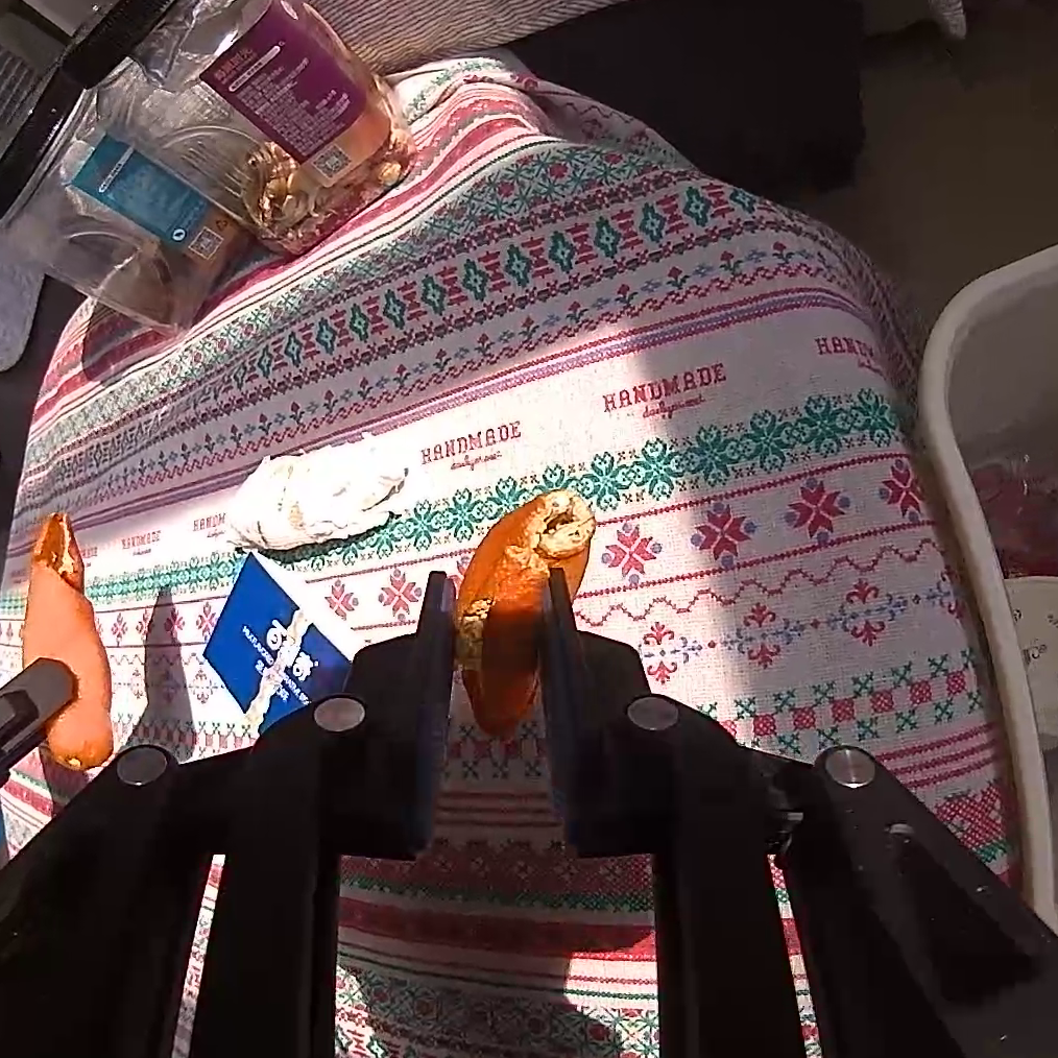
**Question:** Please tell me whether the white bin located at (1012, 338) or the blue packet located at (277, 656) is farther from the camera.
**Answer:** The blue packet

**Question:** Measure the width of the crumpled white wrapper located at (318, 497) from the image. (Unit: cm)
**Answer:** 3 cm

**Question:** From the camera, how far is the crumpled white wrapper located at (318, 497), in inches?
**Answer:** 9 in

